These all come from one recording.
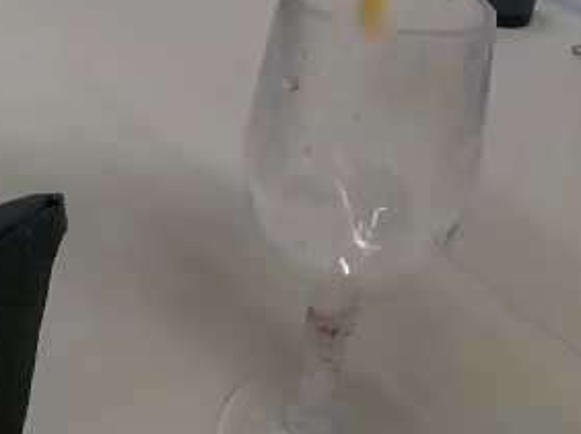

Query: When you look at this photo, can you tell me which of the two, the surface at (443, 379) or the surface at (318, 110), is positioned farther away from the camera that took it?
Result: surface at (443, 379)
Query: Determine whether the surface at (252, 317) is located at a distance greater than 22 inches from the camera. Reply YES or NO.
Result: NO.
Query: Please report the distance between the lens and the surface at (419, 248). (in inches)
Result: 9.1
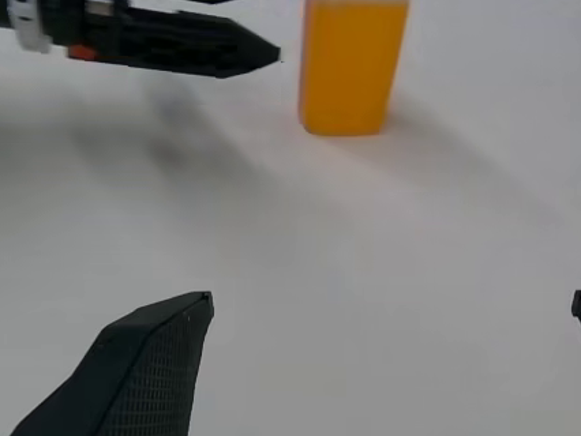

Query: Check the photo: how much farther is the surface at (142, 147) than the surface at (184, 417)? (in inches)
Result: 9.2
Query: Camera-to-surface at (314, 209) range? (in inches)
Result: 11.5
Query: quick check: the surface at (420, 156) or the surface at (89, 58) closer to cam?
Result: surface at (89, 58)
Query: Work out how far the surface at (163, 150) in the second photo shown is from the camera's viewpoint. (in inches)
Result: 12.6
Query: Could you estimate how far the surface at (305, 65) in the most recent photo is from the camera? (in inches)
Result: 12.7
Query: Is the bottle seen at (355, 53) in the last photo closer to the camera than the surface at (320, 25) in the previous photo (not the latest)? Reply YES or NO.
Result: NO.
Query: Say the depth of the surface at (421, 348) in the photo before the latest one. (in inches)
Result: 13.9
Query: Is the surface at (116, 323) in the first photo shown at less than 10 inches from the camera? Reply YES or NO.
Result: NO.
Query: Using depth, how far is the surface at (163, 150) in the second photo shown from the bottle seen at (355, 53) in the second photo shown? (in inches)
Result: 4.8
